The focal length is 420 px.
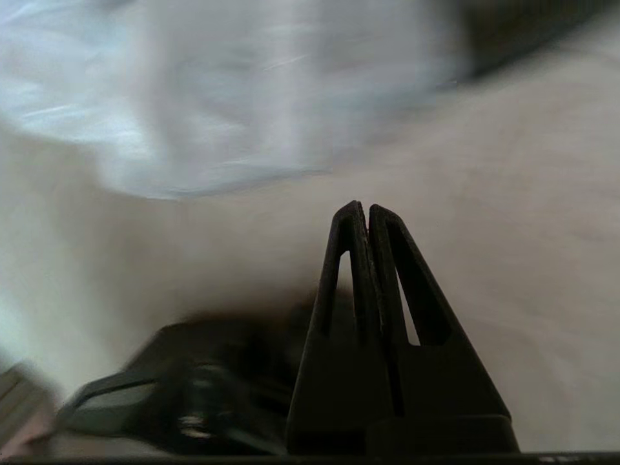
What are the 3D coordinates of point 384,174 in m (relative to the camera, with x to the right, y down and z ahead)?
(0.074, -0.057, 0.403)

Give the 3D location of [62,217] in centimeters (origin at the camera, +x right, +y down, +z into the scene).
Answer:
(-35.0, -2.2, 60.3)

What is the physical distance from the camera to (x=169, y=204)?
20.74 inches

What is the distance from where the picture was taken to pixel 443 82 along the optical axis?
33.8cm

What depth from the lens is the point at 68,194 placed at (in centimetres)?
57.2

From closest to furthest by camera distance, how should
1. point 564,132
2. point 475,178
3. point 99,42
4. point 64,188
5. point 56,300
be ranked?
point 564,132, point 475,178, point 99,42, point 64,188, point 56,300

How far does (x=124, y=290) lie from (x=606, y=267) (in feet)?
2.102

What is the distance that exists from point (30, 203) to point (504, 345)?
66.5 centimetres

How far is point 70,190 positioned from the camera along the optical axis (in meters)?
0.567

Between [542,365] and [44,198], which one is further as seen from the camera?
[44,198]

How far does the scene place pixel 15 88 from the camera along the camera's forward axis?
498 mm

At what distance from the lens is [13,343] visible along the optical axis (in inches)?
34.35

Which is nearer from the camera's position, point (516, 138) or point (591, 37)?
point (591, 37)

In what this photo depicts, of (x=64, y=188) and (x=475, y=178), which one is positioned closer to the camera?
(x=475, y=178)

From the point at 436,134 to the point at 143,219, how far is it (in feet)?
1.280

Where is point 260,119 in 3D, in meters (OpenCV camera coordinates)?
(-0.048, -0.113, 0.416)

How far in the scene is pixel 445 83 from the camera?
0.338 meters

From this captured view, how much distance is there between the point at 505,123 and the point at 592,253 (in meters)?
0.156

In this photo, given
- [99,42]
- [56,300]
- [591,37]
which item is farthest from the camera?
[56,300]

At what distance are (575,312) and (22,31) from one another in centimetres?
65.8

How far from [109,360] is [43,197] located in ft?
1.183

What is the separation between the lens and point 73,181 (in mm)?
555

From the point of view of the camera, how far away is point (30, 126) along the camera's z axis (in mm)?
524
